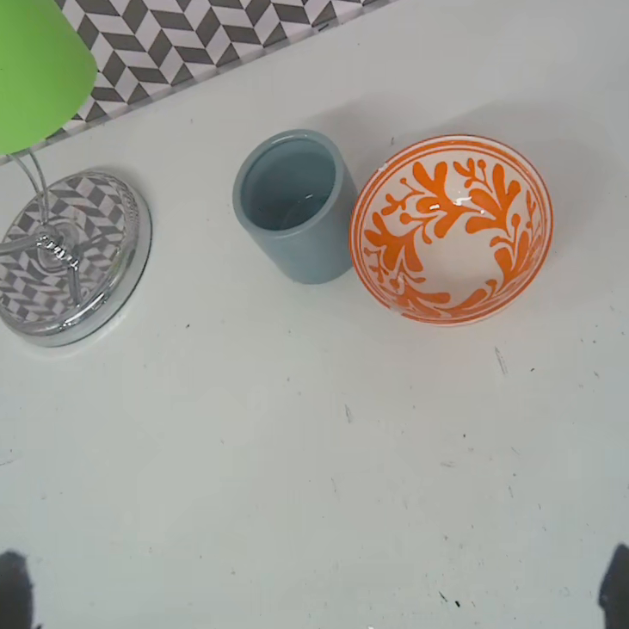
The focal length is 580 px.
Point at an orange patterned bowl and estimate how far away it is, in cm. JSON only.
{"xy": [448, 228], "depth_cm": 35.3}
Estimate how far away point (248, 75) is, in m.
0.511
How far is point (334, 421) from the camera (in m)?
0.354
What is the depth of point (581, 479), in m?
0.296
